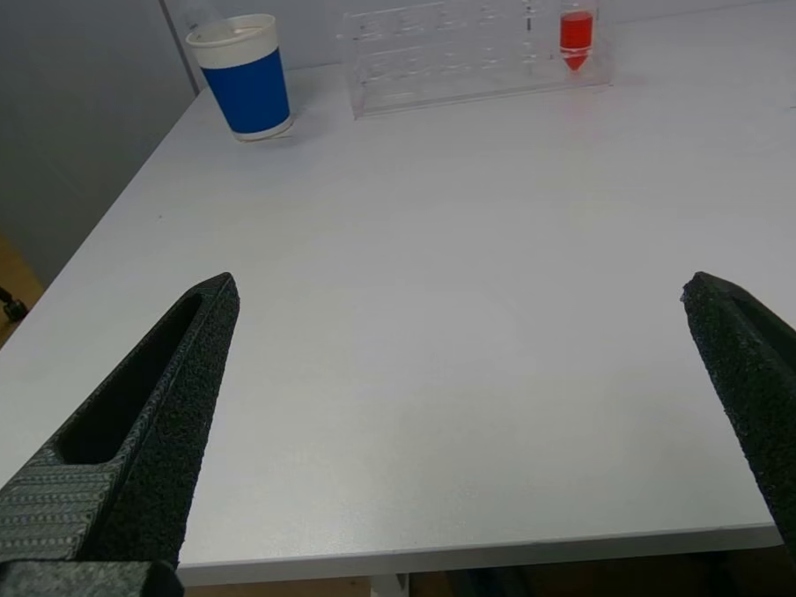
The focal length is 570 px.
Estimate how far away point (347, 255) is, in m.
0.369
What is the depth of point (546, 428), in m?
0.249
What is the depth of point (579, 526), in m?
0.215
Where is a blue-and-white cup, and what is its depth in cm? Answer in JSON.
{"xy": [233, 43], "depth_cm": 47.0}
